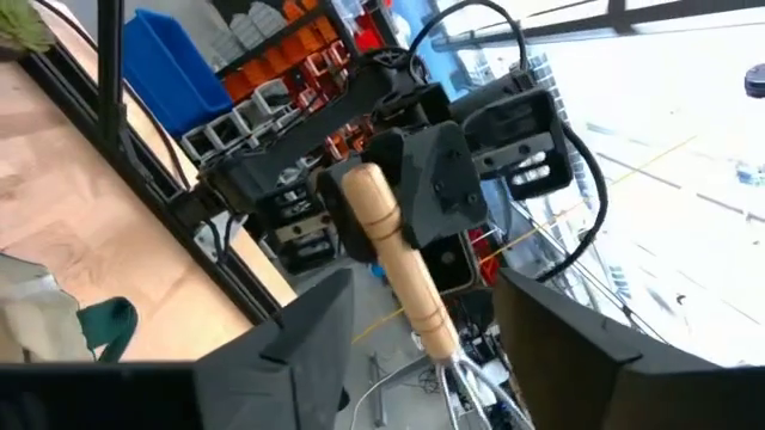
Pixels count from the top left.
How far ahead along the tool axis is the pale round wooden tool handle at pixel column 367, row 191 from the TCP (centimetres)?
5.0 centimeters
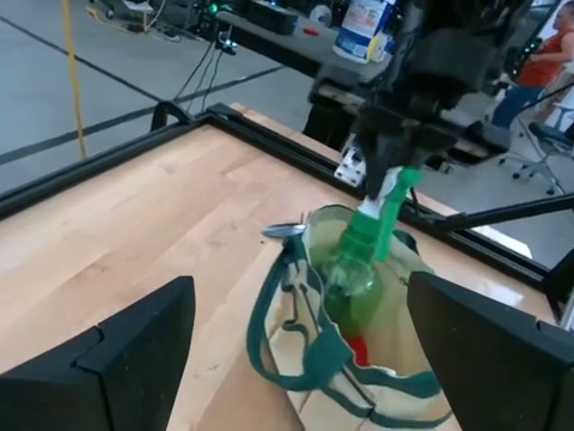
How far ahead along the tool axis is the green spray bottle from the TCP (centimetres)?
22.9 centimeters
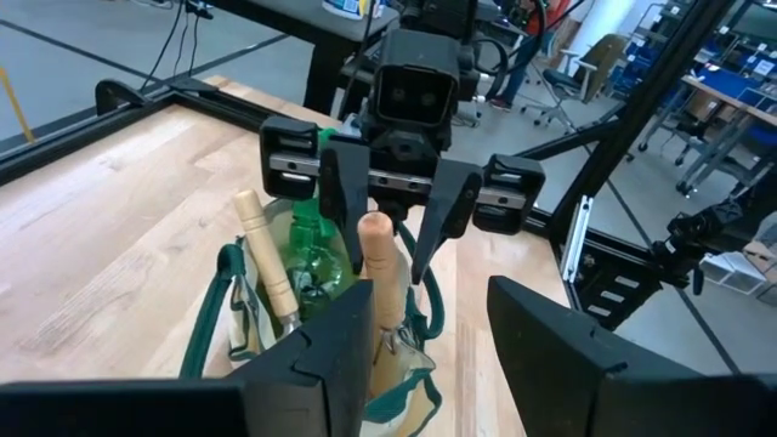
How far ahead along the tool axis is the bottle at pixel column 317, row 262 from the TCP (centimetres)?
18.6 centimeters
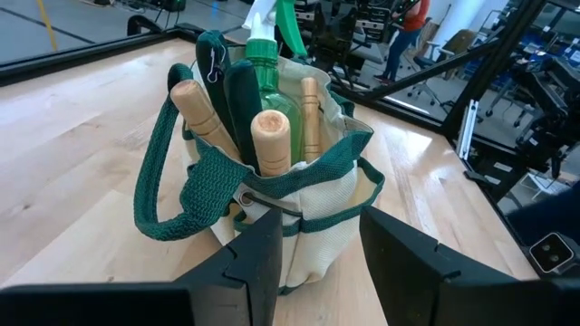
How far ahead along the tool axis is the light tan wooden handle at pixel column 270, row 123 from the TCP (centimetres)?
2.5 centimeters
